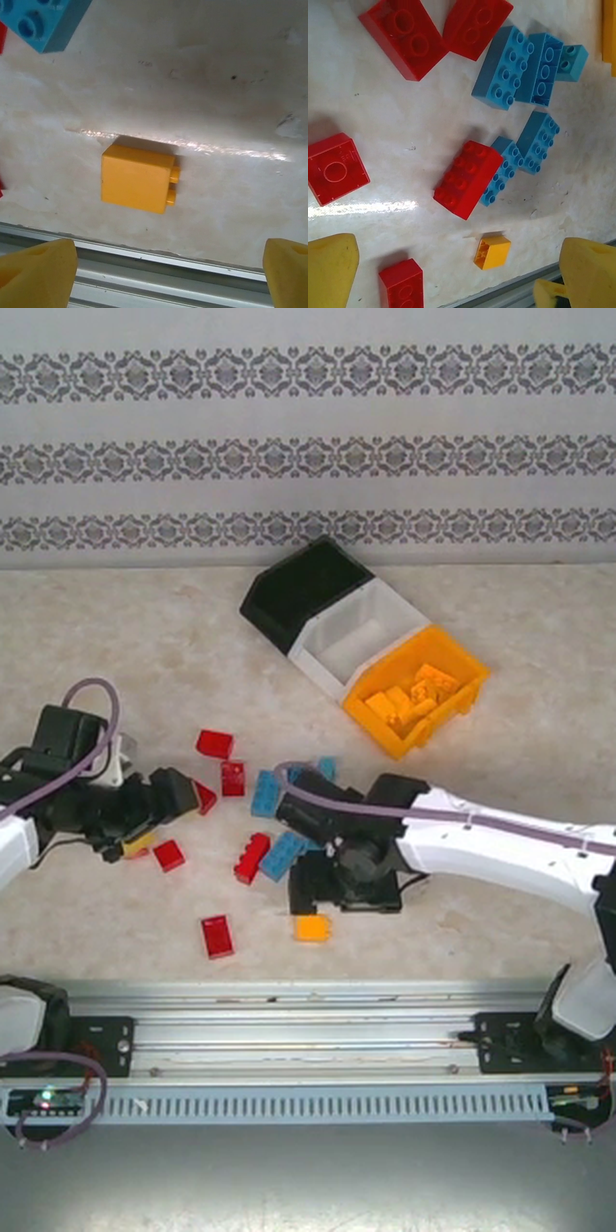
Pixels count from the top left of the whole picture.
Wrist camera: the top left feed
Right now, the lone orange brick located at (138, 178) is 5.4 centimetres from the gripper tips.
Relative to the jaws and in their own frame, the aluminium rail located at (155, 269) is 1.0 centimetres left, 9.3 centimetres down and 7.0 centimetres forward.
